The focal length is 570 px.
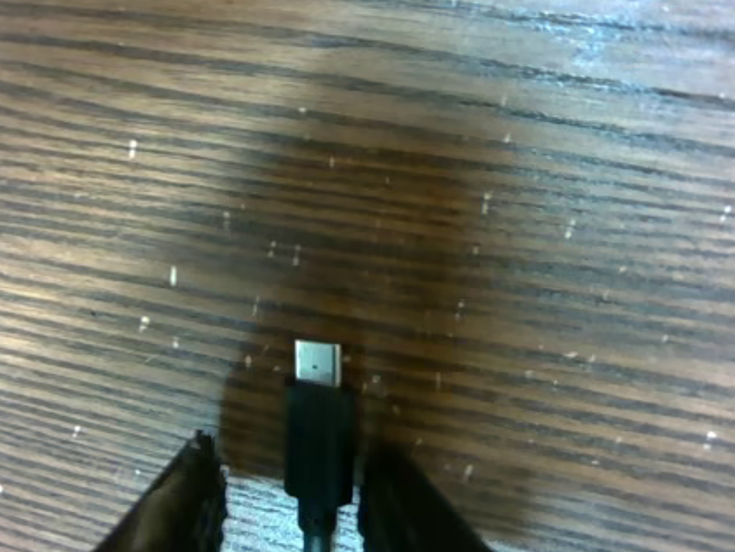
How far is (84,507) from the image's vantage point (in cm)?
10.7

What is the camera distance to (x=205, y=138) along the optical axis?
0.302 feet

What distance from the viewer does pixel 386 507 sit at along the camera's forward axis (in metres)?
0.083

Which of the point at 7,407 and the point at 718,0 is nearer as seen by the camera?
the point at 718,0

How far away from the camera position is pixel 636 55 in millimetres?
84

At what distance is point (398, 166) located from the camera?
0.090 m

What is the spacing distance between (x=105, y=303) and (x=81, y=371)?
1.5 centimetres

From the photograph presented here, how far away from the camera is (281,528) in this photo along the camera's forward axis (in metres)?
0.103

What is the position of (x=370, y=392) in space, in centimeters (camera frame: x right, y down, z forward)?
(0.0, 2.0, 9.7)

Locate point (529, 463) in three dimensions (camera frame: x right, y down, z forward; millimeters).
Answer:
(26, 31, 97)

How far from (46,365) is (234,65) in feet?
0.218

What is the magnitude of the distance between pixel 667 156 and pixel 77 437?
0.368ft

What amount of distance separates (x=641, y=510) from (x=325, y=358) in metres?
0.056

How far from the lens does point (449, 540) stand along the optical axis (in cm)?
6.4

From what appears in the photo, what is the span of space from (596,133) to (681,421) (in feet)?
0.152

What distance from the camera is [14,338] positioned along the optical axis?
0.336ft

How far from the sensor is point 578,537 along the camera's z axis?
0.322 feet

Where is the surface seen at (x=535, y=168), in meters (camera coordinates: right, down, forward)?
(0.025, -0.016, 0.088)

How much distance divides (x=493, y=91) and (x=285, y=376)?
5.7 cm
